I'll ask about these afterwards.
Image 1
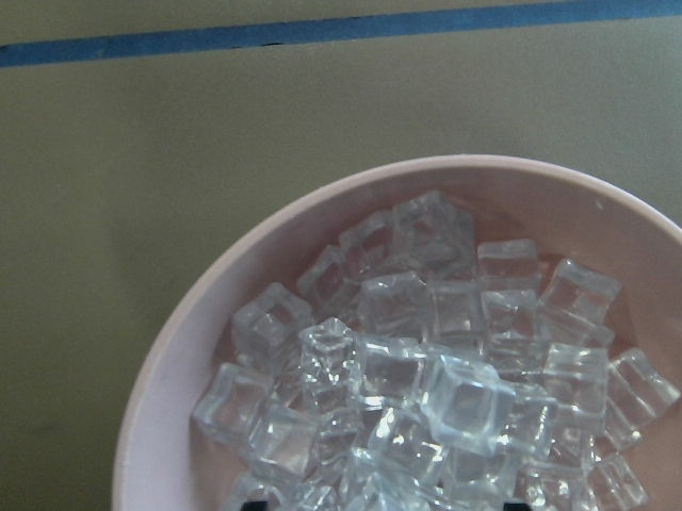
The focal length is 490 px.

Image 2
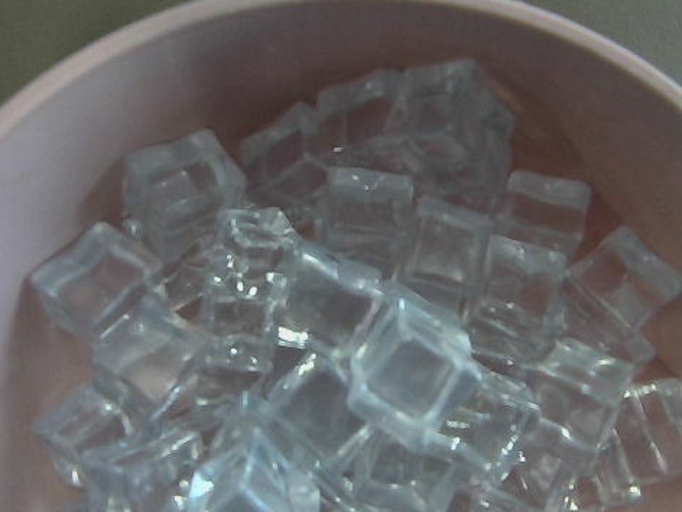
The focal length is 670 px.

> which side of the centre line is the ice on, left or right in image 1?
Left.
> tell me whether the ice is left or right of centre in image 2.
Left.
